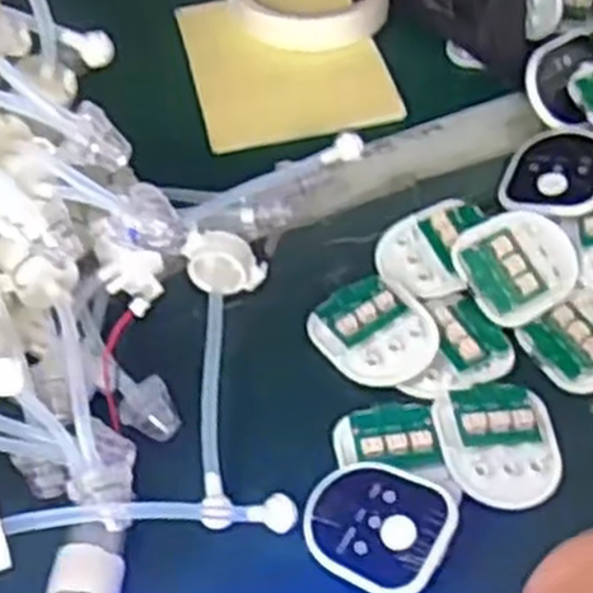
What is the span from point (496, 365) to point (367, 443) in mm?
74

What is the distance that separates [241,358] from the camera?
18.01 inches

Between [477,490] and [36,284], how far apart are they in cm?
20.0

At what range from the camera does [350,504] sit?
39.9cm

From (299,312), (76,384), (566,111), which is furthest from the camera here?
(566,111)

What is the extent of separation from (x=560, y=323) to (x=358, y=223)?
11.0cm

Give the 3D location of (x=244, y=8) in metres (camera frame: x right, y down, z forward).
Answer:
(-0.032, -0.177, 0.616)

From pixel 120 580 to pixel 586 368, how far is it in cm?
22.2

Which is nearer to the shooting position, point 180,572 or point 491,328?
point 180,572

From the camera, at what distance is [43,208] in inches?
14.95

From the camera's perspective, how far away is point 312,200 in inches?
19.71

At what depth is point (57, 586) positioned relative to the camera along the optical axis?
14.29 inches

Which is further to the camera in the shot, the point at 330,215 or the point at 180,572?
the point at 330,215

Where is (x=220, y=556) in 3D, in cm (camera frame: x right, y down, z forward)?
(-3.0, 10.5, 39.4)

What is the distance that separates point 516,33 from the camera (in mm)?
533

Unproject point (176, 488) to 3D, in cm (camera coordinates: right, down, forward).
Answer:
(-5.0, 7.9, 40.3)

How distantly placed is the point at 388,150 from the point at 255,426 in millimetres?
185

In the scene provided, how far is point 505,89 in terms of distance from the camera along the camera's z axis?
1.794ft

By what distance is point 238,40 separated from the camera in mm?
607

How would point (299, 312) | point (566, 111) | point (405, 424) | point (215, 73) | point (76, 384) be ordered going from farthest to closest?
point (215, 73) → point (566, 111) → point (299, 312) → point (405, 424) → point (76, 384)

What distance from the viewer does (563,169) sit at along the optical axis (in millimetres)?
502

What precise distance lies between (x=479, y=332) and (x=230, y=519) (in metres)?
0.145

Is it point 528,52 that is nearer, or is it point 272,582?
point 272,582
